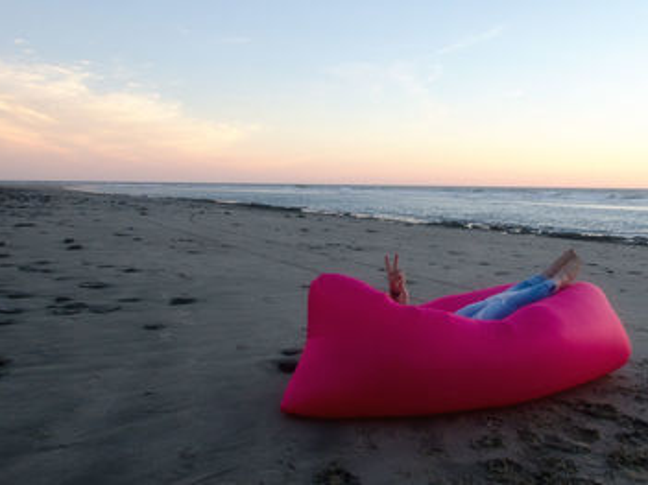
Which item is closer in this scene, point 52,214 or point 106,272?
point 106,272

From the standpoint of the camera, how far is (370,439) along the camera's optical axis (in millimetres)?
2166

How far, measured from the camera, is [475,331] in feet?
7.95

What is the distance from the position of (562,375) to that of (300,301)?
236 cm

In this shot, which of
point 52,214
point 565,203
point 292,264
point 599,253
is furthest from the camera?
point 565,203

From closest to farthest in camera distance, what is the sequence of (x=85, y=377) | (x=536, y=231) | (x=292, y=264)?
1. (x=85, y=377)
2. (x=292, y=264)
3. (x=536, y=231)

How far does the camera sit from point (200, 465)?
6.22ft

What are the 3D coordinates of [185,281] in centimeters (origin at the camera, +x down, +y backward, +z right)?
(36, -504, -129)

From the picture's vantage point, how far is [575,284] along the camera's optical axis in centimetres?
315

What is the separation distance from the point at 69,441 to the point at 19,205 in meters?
14.1

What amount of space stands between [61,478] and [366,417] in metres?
1.19

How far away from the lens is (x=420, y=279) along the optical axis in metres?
6.08

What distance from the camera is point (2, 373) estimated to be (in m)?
2.62

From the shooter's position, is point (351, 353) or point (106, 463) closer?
point (106, 463)

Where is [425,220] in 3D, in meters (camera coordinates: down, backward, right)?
(-0.70, -17.18, 3.20)

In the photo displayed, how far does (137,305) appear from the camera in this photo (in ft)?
13.3

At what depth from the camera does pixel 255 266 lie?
245 inches

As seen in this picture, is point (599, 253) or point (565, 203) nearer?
point (599, 253)

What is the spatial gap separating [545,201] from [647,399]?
34.2 meters

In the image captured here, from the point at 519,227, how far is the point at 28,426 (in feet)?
47.1

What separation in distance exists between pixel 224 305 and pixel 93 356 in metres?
1.40

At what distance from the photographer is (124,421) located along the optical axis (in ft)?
7.19

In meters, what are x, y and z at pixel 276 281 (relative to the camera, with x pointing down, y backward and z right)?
(0.38, -5.37, -0.48)
